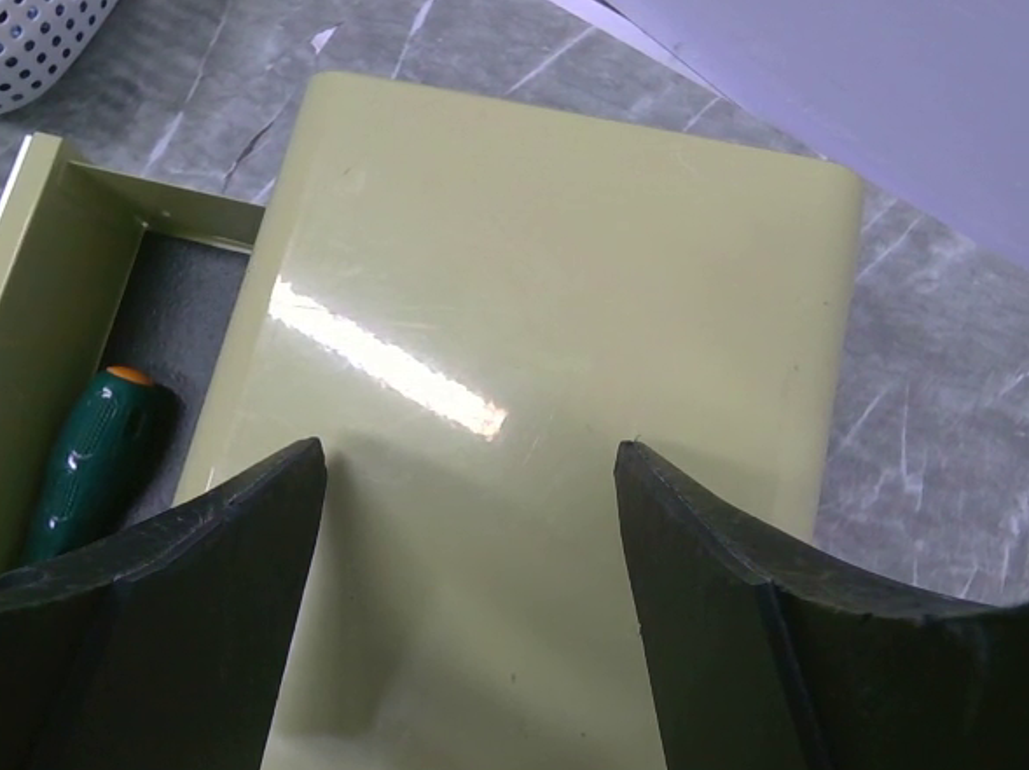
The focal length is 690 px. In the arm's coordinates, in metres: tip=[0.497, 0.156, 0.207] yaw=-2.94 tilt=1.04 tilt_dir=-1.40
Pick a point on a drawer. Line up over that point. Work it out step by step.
Drawer: pixel (4, 325)
Going straight down, the gripper lands at: (466, 459)
Gap right in the picture ≈ -0.148 m
Gap up in the picture ≈ 0.045 m
Picture right, in the arm's axes = (cos(yaw), sin(yaw)) = (cos(-2.94), sin(-2.94)) = (-0.980, -0.200)
Picture up, in the arm's axes = (-sin(yaw), cos(yaw)) = (0.200, -0.980)
Move = gap right × picture right + gap up × picture up = -0.148 × (-0.980, -0.200) + 0.045 × (0.200, -0.980) = (0.154, -0.014) m
New position = tip + move = (0.497, 0.156) + (0.154, -0.014) = (0.651, 0.142) m
Length of the move = √(0.154² + (-0.014)²) = 0.155 m
Lined up before the move (within 0.02 m)? 0.155 ≥ 0.02, so no
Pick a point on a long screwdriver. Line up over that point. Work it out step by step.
Long screwdriver: pixel (89, 461)
Going straight down, the gripper lands at: (466, 459)
Gap right in the picture ≈ -0.130 m
Gap up in the picture ≈ 0.002 m
Picture right, in the arm's axes = (cos(yaw), sin(yaw)) = (cos(-2.94), sin(-2.94)) = (-0.980, -0.200)
Picture up, in the arm's axes = (-sin(yaw), cos(yaw)) = (0.200, -0.980)
Move = gap right × picture right + gap up × picture up = -0.130 × (-0.980, -0.200) + 0.002 × (0.200, -0.980) = (0.128, 0.024) m
New position = tip + move = (0.497, 0.156) + (0.128, 0.024) = (0.625, 0.180) m
Length of the move = √(0.128² + 0.024²) = 0.130 m
Lined up before the move (within 0.02 m)? 0.130 ≥ 0.02, so no
